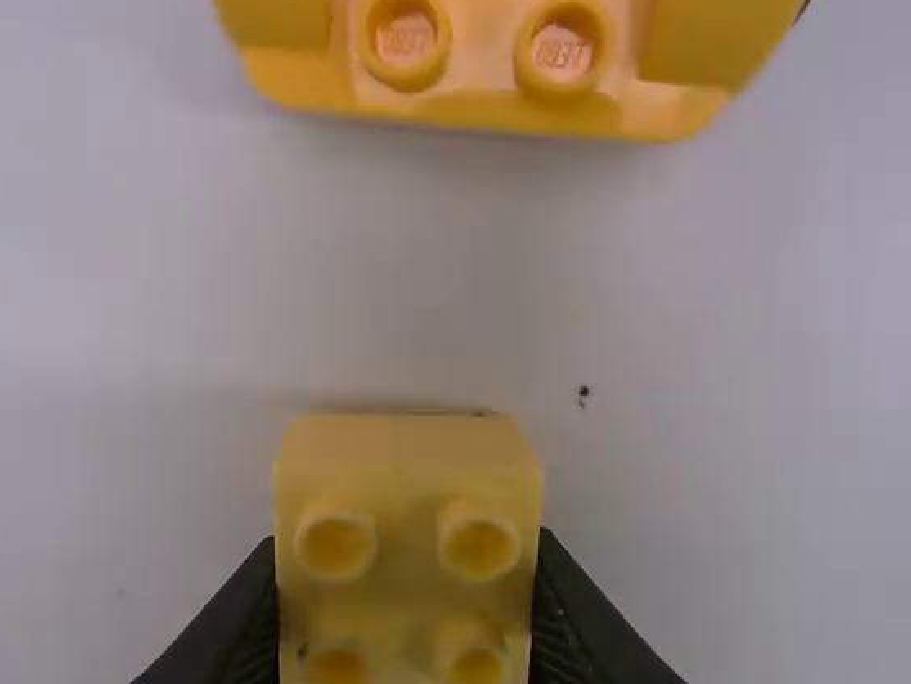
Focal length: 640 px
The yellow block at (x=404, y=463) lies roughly 2.8 centimetres from the fingertips.
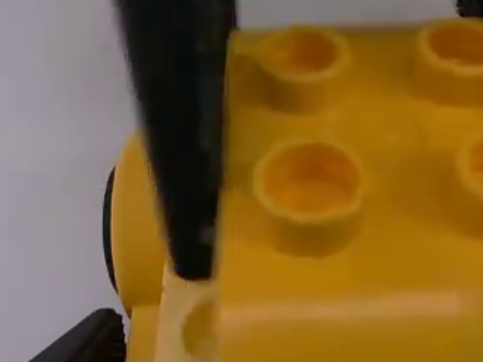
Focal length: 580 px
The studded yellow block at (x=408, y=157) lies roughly 5.3 centimetres from the fingertips.
